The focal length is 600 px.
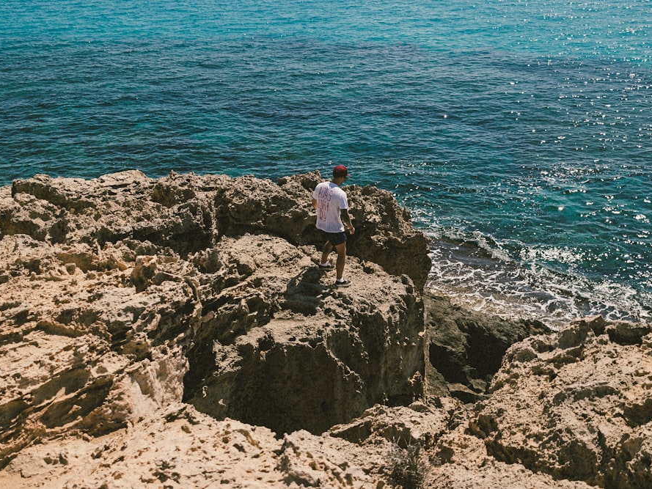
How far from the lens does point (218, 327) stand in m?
7.27

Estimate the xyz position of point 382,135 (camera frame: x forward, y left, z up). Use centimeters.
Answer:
(2635, -249, 482)

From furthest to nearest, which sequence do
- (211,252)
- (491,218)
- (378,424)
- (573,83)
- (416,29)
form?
(416,29), (573,83), (491,218), (211,252), (378,424)

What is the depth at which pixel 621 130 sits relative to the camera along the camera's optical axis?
2616 cm

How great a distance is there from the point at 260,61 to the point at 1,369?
35726mm

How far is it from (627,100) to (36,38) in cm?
4093

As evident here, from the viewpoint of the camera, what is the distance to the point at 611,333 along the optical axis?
7.39 metres

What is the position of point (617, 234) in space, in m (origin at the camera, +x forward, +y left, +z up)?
(18.27, -8.95, 0.29)

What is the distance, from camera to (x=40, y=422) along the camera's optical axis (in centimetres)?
538

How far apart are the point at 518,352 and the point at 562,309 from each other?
8.30 meters

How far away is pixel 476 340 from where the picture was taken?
469 inches

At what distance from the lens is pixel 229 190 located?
10296 millimetres

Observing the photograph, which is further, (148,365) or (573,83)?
(573,83)

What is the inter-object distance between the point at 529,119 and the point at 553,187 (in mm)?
7683

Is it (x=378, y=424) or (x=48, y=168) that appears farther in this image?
(x=48, y=168)

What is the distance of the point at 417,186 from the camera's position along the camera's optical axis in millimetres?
21752

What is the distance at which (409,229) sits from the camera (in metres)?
11.6

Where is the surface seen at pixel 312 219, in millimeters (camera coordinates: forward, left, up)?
(10220, 226, 426)

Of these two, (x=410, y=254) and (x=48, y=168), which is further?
(x=48, y=168)

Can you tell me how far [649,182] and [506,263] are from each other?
8.06 m

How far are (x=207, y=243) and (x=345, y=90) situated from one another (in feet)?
80.7

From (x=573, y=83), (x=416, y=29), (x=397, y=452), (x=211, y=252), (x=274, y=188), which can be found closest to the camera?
(x=397, y=452)

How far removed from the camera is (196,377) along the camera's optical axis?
6.89 metres
